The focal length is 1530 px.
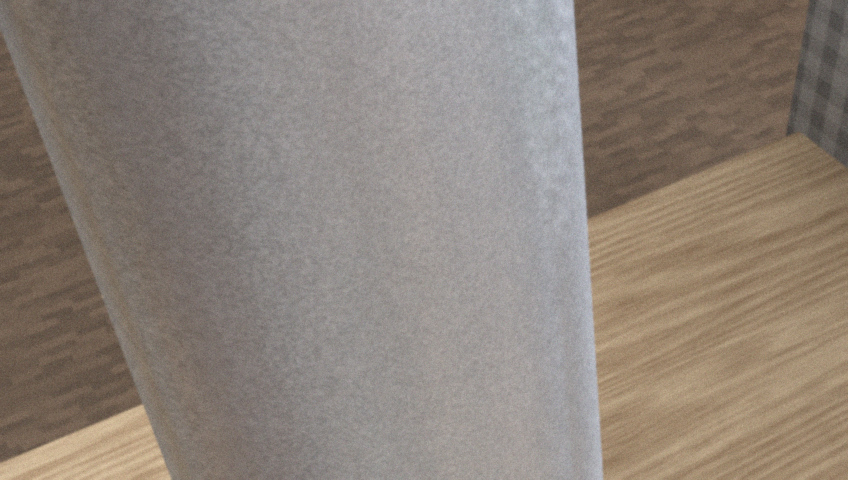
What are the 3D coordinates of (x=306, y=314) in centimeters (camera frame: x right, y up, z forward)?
(-1.7, -1.1, 21.6)

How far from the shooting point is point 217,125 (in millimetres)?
193

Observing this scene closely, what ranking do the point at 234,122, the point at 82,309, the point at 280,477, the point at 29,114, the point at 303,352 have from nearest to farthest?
the point at 234,122
the point at 303,352
the point at 280,477
the point at 82,309
the point at 29,114

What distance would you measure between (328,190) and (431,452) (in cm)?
5.9

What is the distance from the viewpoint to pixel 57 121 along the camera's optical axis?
0.684ft

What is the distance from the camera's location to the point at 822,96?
1.022 meters

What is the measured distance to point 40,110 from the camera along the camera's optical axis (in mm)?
217

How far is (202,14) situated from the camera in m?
0.181

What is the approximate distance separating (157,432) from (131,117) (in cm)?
9.0

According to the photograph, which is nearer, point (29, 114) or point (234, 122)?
point (234, 122)

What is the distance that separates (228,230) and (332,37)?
3.5cm

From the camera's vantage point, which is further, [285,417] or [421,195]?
[285,417]

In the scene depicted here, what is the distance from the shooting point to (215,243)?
208 millimetres

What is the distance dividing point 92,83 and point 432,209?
48 millimetres

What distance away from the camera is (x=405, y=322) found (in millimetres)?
220

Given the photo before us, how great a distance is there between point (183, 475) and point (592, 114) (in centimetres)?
228.4

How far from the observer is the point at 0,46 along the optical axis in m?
2.694

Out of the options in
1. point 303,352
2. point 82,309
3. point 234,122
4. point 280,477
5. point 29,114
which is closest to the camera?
point 234,122

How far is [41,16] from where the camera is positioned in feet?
0.629

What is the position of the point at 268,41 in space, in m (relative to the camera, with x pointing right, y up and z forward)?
(-0.019, 0.024, 0.183)

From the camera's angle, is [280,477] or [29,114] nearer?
[280,477]

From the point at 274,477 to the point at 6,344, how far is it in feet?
6.481

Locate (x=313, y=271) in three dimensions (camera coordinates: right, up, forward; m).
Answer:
(-0.015, -0.004, 0.209)
